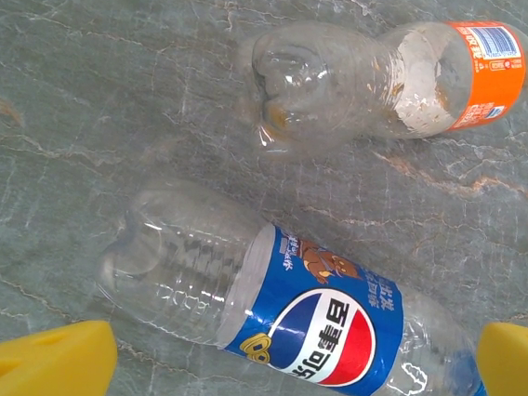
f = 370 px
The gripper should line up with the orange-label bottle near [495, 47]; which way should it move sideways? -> right
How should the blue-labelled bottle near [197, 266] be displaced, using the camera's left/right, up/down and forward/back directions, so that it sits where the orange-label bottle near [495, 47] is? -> right: 16 cm, up: 12 cm and forward: 7 cm
